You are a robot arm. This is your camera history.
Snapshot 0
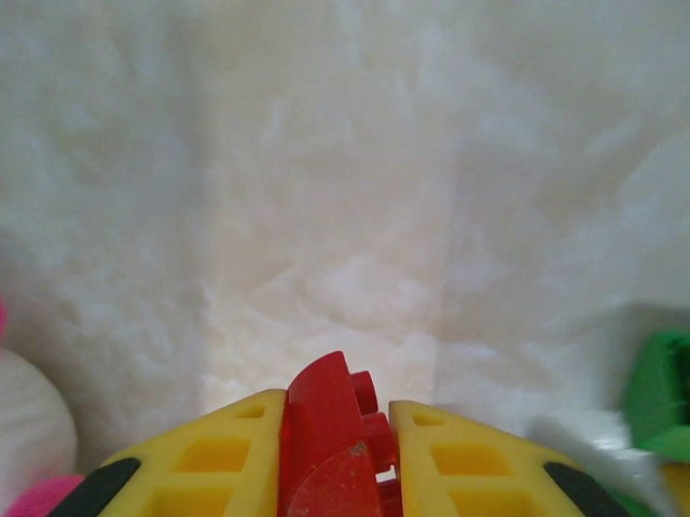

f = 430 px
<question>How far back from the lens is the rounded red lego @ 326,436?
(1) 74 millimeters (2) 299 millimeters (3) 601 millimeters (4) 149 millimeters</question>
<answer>1</answer>
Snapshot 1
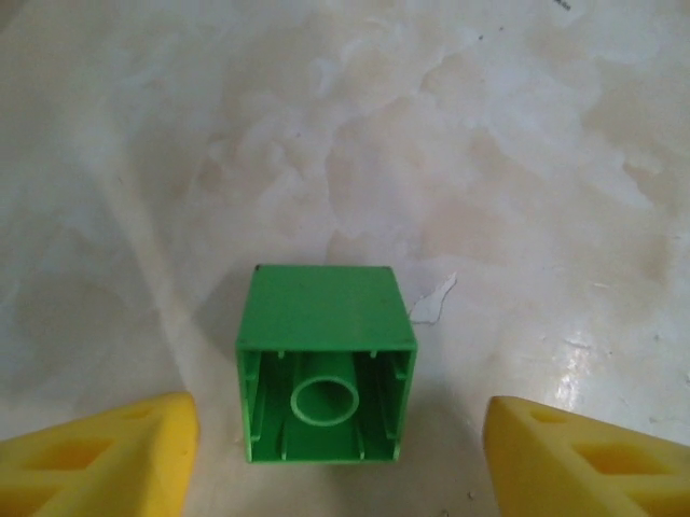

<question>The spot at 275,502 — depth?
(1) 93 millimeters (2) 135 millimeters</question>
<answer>1</answer>
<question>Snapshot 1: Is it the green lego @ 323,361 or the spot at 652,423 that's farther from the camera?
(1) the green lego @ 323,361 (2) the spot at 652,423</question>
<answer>2</answer>
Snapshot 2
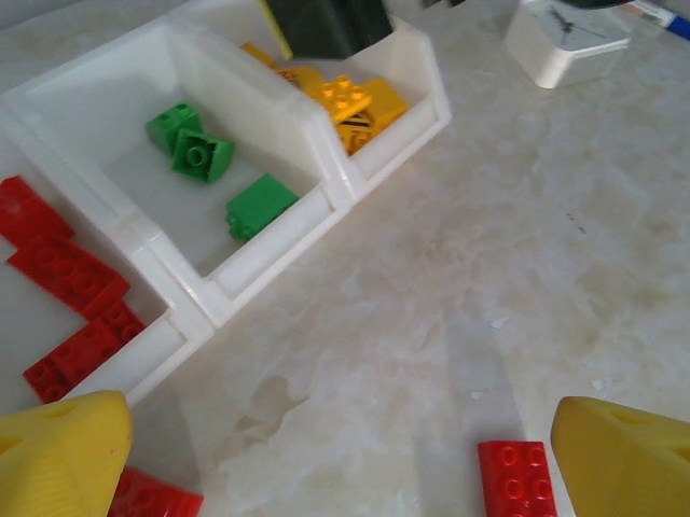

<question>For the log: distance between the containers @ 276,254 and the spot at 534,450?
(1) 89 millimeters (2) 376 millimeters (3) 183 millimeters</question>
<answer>3</answer>
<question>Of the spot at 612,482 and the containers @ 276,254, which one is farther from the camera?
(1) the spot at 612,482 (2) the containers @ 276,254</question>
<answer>2</answer>
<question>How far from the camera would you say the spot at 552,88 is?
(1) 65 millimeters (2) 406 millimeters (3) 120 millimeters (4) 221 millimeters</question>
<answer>2</answer>
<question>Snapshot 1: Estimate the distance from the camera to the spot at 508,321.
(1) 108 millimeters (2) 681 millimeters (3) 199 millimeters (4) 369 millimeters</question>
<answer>1</answer>
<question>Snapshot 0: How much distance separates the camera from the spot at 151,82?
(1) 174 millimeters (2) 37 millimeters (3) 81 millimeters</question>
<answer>1</answer>
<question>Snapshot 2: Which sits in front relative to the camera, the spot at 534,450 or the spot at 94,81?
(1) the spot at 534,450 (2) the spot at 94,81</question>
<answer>1</answer>
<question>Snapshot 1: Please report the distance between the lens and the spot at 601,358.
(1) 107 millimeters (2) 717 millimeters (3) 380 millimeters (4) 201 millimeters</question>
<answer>1</answer>
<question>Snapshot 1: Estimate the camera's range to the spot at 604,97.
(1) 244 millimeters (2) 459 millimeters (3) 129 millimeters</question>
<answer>3</answer>
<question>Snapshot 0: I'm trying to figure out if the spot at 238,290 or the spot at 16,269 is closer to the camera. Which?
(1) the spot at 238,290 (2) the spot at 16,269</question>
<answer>1</answer>
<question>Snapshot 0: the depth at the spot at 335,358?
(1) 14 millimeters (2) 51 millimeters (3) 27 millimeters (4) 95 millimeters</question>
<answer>4</answer>
